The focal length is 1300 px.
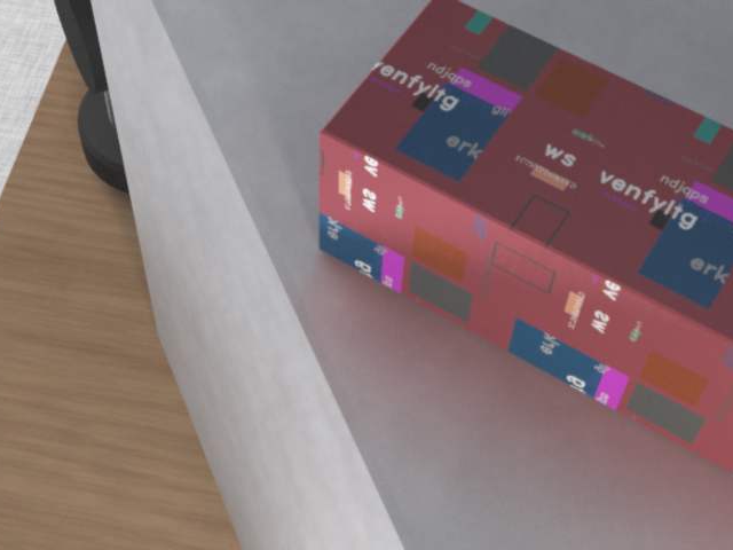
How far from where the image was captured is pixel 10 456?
3.081 ft

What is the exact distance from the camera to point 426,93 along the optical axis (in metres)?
0.400

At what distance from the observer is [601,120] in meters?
0.396

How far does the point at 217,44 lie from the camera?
0.494m

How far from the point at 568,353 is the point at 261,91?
158mm

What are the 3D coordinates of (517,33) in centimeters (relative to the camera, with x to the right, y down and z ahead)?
(4.8, -7.7, 41.5)

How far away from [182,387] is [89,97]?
0.282 metres

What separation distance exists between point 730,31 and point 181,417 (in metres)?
0.568

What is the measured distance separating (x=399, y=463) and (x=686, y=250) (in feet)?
0.357

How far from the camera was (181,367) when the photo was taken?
89.7 centimetres

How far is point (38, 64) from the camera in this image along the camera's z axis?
208.1 centimetres

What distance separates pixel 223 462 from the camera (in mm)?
829

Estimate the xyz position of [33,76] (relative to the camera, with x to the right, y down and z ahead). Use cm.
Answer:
(-52.6, -31.4, 206.8)

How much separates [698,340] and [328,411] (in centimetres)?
12.9

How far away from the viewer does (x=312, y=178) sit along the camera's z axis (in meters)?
0.461

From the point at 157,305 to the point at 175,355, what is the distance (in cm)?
3.9

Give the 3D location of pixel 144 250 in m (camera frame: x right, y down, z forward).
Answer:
(-0.148, -0.016, 0.874)

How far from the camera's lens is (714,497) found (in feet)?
1.311
